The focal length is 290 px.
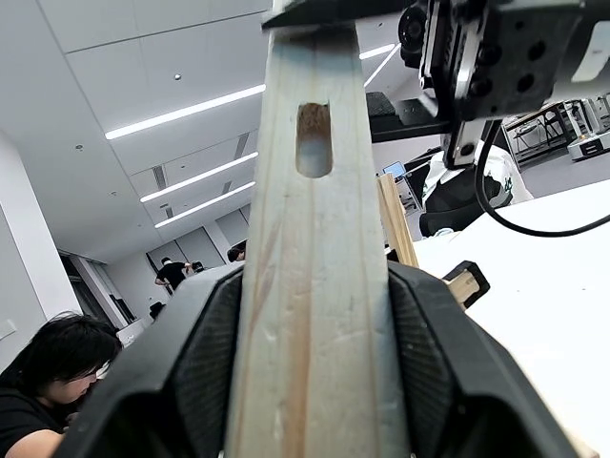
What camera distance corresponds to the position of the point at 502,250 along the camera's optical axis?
551 millimetres

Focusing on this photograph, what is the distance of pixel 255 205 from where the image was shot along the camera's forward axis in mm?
86

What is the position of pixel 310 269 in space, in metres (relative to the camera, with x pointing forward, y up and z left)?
(0.078, -0.006, 0.000)

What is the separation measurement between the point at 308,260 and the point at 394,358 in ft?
0.107

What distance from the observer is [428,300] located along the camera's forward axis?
0.063m

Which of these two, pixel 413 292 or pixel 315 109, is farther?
pixel 315 109

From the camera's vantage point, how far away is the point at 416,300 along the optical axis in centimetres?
6.3

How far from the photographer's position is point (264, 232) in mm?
83

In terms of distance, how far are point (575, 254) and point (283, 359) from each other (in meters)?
0.523

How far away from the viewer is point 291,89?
104 mm

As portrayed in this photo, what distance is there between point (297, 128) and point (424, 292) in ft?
0.224

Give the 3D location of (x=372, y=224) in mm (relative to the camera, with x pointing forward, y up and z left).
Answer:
(83, 7, -18)

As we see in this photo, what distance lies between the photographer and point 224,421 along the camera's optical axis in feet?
0.221

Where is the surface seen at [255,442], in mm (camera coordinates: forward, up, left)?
(63, -42, 12)

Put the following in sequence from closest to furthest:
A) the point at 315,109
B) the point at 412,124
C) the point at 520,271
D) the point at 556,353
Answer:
the point at 315,109 < the point at 412,124 < the point at 556,353 < the point at 520,271

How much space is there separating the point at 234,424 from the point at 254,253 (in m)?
0.041

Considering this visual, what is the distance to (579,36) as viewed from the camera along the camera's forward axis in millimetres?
127

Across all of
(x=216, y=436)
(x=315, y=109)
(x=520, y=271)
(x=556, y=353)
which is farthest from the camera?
(x=520, y=271)

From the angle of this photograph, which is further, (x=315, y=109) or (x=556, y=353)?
(x=556, y=353)

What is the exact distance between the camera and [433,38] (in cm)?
14.8

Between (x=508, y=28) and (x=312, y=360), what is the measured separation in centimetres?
14.9

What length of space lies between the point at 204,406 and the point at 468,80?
160 mm

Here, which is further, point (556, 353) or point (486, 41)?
point (556, 353)
